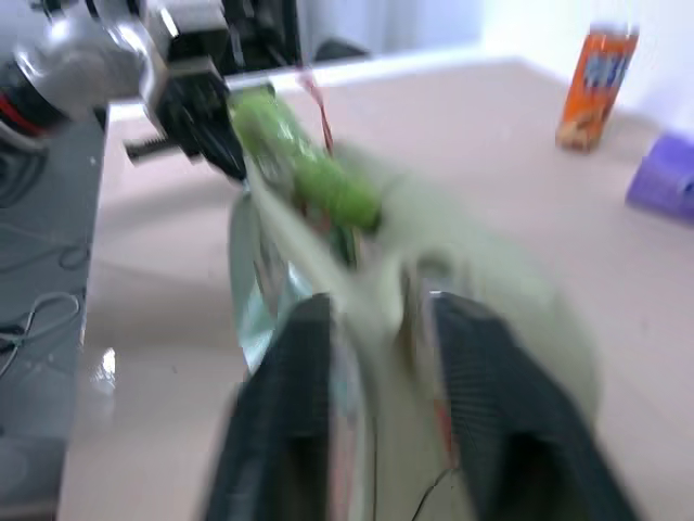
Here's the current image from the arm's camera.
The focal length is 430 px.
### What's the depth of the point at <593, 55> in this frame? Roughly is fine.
50cm

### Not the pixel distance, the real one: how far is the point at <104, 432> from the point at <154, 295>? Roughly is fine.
13cm

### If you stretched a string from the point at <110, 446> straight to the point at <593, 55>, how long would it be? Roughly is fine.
63cm

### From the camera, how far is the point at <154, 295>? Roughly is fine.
39cm

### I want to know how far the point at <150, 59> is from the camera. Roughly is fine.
31cm

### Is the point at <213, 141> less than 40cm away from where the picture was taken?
Yes

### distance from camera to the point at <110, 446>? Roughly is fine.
28cm

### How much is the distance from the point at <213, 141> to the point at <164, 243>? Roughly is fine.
18cm

